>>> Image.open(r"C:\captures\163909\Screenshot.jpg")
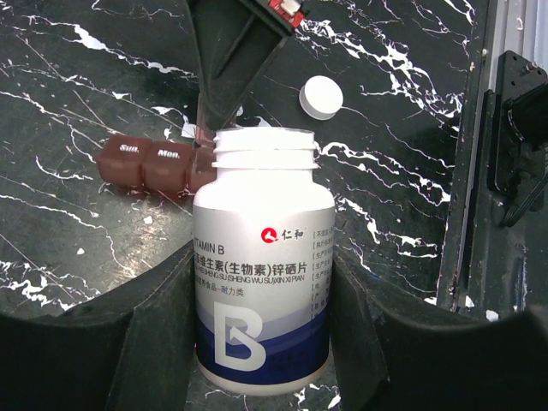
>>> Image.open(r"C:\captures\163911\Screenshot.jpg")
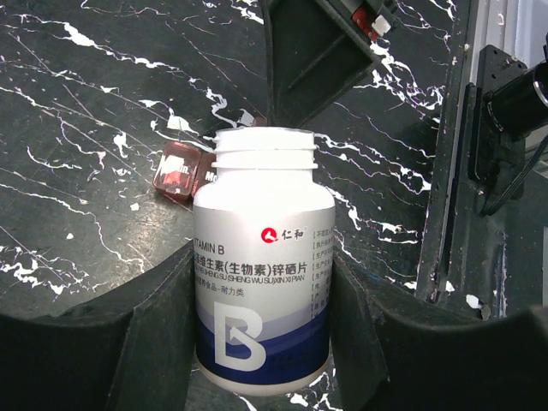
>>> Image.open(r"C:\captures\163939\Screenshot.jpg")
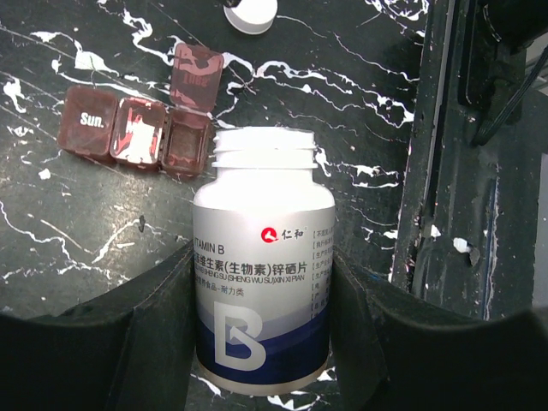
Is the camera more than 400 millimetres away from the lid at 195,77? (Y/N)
N
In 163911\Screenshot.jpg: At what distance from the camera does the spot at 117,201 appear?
255 millimetres
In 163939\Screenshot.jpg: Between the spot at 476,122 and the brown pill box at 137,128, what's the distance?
304 millimetres
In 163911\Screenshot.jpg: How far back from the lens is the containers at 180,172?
251 millimetres
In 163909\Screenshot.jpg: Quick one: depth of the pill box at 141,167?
226 millimetres
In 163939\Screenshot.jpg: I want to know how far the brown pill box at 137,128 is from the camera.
202 millimetres
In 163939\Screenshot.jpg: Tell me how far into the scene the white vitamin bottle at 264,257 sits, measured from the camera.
99 millimetres
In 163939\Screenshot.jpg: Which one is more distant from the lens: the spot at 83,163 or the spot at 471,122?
the spot at 471,122
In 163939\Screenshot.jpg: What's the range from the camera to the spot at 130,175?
220 millimetres
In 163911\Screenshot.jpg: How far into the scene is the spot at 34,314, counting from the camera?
221 millimetres
